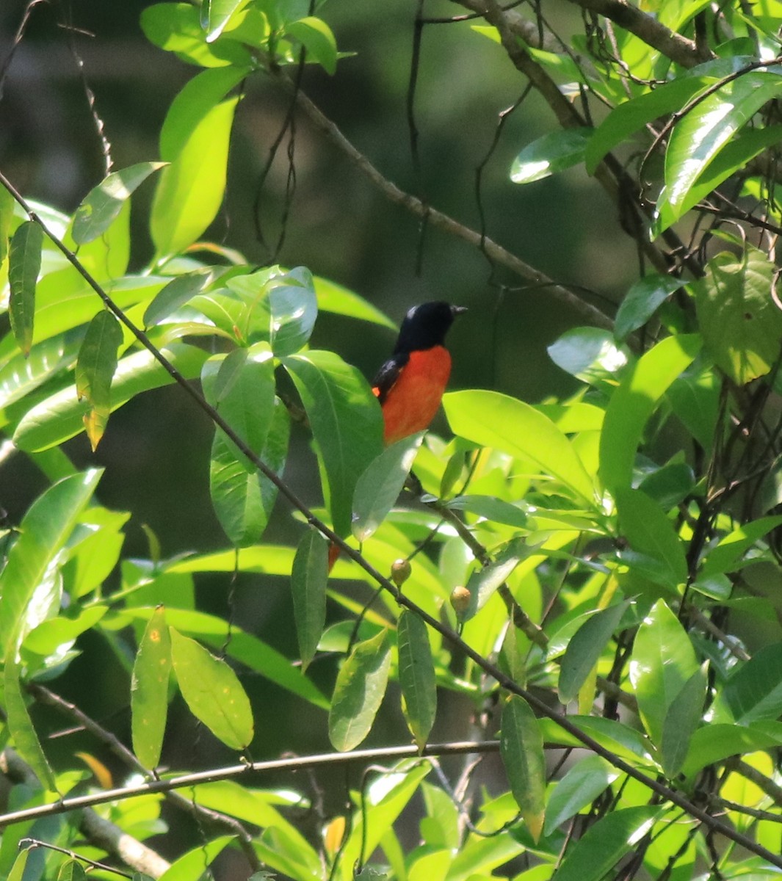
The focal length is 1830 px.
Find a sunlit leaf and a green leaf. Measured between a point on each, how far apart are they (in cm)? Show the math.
Sunlit leaf: at (150, 691), depth ≈ 104.1 cm
Green leaf: at (122, 389), depth ≈ 114.0 cm
Gap across the image ≈ 17.7 cm
Depth gap = 114.0 - 104.1 = 9.9 cm
Straight-line distance = sqrt(gap across the image^2 + depth gap^2) = sqrt(17.7^2 + 9.9^2) = 20.3 cm
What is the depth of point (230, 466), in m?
1.05
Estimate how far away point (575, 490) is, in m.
1.18
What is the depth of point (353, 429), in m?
1.07
